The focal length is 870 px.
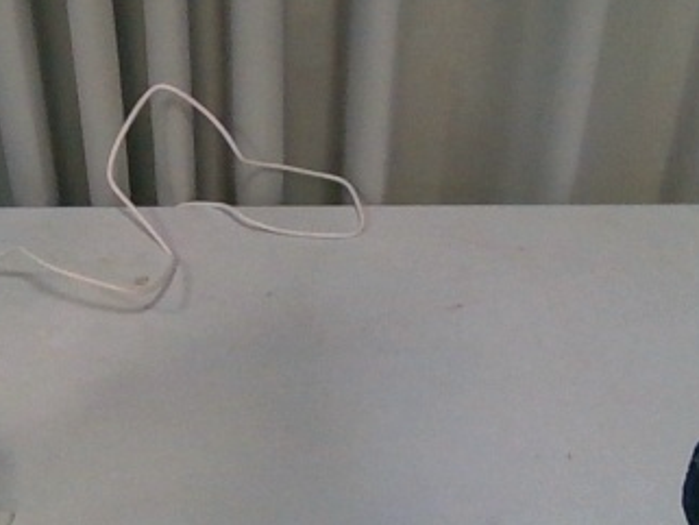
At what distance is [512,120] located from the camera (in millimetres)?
622

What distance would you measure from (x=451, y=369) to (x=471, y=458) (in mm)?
62

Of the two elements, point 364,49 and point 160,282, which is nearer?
point 160,282

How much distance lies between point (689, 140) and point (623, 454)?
1.082 feet

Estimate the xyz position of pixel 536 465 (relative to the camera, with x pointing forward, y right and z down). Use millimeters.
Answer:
(383, 79, 87)

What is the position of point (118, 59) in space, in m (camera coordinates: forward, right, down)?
(0.545, -0.149, -0.131)

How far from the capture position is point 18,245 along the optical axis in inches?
20.29

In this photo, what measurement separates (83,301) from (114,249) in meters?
0.058

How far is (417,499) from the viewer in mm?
361

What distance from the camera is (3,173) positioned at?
0.609 meters

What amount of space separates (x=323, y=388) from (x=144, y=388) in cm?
8.6

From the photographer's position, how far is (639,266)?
0.533 metres

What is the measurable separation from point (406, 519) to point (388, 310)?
0.484 ft

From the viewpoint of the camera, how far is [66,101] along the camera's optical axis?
0.573 metres

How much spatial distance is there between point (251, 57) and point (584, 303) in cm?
24.8

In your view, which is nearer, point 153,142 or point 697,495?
point 697,495

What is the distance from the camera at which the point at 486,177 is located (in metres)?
0.646

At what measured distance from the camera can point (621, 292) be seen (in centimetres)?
50.4

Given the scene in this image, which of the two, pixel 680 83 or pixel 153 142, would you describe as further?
pixel 680 83

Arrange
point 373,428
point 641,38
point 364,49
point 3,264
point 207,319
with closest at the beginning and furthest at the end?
point 373,428, point 207,319, point 3,264, point 364,49, point 641,38

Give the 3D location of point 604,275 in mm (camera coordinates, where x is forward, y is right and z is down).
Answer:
(520, 145, 8)

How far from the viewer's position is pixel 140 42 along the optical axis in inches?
21.53

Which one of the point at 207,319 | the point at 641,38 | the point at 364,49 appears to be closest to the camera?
the point at 207,319
